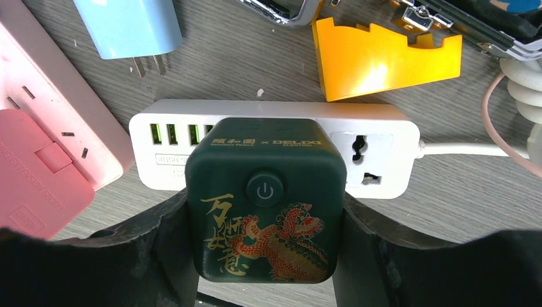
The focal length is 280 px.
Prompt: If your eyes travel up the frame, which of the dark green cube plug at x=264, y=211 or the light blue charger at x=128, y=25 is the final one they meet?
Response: The light blue charger

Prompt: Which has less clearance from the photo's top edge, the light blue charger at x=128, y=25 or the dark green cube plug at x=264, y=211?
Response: The light blue charger

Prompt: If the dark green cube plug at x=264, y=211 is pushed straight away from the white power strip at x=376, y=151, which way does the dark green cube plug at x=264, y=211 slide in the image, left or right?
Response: Left

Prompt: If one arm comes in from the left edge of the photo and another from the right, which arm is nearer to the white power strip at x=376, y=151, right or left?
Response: Right

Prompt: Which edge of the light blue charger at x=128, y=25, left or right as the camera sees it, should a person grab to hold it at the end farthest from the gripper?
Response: Left

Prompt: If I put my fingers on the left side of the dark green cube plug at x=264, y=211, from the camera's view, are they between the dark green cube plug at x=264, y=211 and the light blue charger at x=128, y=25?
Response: Yes

